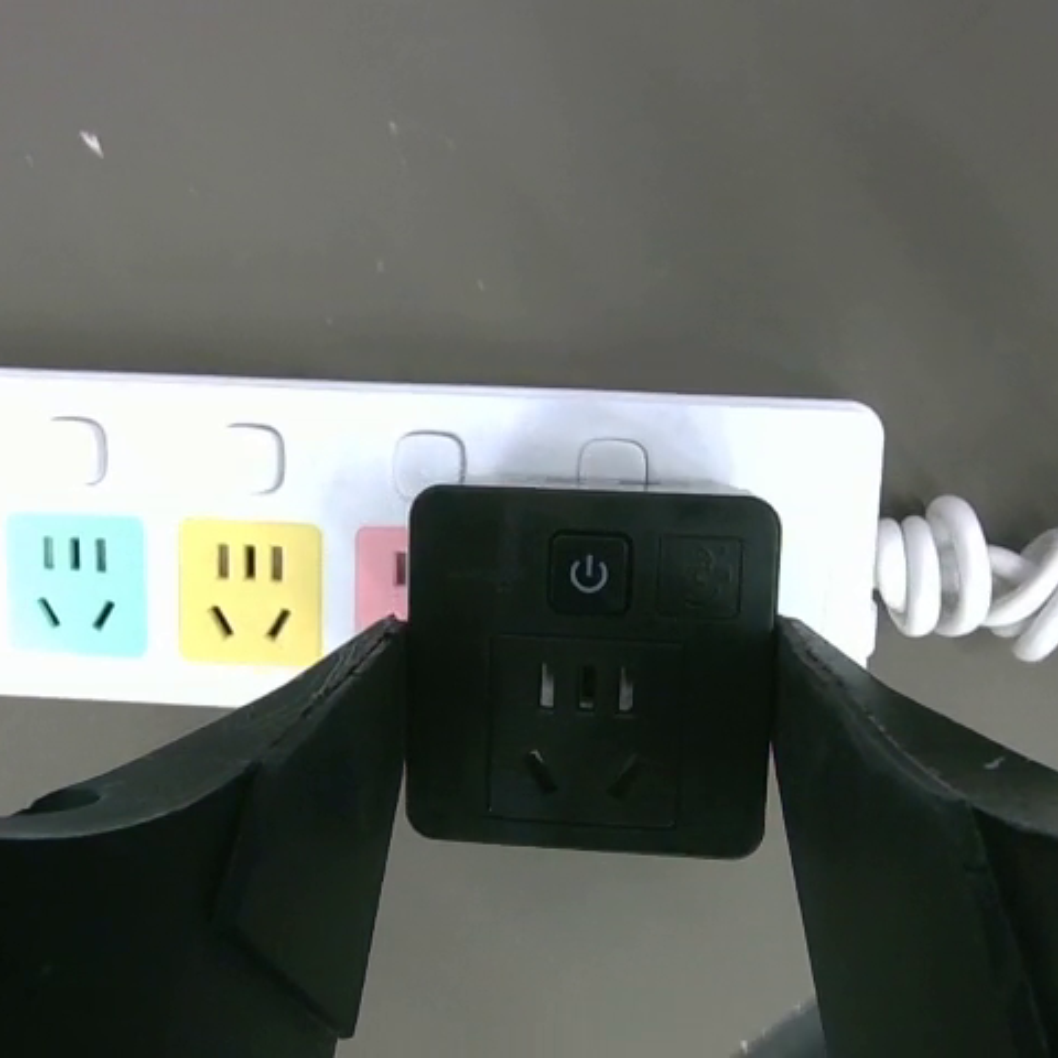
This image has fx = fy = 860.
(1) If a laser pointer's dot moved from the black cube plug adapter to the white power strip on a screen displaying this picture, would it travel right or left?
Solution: left
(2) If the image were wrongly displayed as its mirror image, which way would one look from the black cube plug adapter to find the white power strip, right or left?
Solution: right
